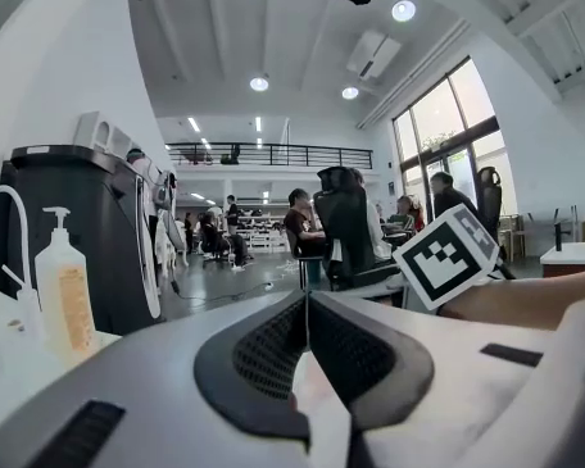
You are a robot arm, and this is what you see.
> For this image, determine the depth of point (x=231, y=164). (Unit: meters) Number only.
5.81
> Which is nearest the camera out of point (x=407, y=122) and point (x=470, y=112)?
point (x=470, y=112)
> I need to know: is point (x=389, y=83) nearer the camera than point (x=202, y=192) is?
yes
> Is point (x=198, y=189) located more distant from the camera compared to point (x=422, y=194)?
yes
